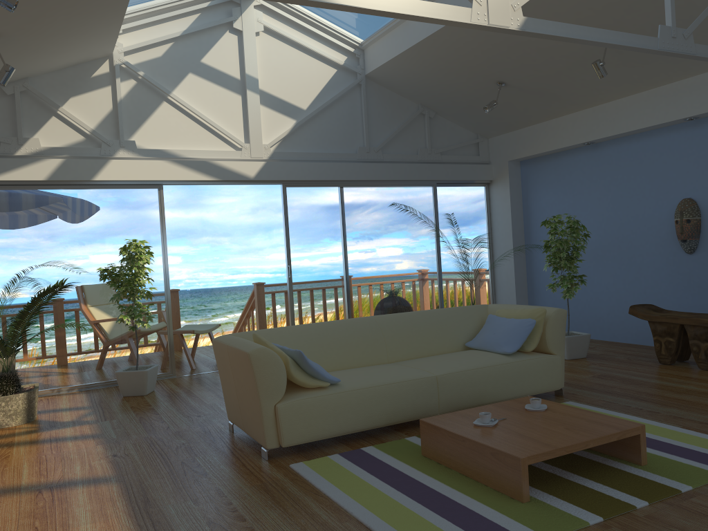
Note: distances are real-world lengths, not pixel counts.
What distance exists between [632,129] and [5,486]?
603cm

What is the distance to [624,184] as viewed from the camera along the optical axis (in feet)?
21.3

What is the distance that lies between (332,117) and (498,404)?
4493mm

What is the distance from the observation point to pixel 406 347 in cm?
457

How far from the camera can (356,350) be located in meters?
4.39

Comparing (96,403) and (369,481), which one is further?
(96,403)

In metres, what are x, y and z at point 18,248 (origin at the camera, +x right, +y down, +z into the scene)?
(-3.11, -0.16, 5.67)

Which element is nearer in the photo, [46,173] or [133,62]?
[46,173]

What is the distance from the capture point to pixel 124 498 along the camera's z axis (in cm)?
303

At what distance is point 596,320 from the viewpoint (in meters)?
6.95

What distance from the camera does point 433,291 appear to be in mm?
7694

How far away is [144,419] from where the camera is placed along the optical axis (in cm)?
460

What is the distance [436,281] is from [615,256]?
6.92 feet

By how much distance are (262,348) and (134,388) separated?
8.25ft

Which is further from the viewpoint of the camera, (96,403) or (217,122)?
(217,122)

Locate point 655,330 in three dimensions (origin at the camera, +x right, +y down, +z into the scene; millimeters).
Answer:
(2683, 581, 5450)

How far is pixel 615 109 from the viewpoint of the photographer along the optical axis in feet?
20.7

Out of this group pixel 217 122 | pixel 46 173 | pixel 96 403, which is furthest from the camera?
pixel 217 122

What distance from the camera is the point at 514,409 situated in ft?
11.3

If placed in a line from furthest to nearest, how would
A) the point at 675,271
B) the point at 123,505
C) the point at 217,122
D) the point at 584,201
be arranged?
the point at 584,201
the point at 217,122
the point at 675,271
the point at 123,505

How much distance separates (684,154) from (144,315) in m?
5.29

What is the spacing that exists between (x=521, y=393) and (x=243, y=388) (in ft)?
6.28

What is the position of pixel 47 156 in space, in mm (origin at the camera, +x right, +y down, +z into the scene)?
(-2868, -1018, 5734)
